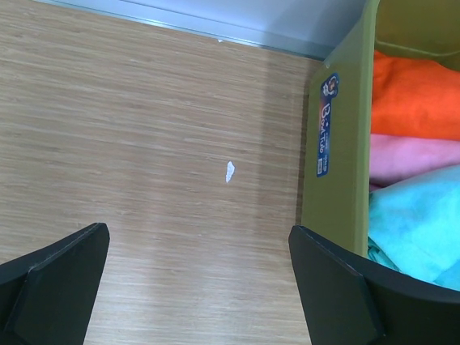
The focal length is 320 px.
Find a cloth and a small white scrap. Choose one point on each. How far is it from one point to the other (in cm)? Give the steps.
Cloth: at (415, 96), depth ≈ 33.3 cm
Small white scrap: at (230, 170), depth ≈ 43.2 cm
Offset in the image plane ≈ 20.1 cm
Depth offset = 43.2 − 33.3 = 9.9 cm
Total distance = √(offset in the image plane² + depth offset²) = √(20.1² + 9.9²) = 22.4 cm
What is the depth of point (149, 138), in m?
0.418
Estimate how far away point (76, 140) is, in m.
0.402
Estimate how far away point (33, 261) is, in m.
0.096
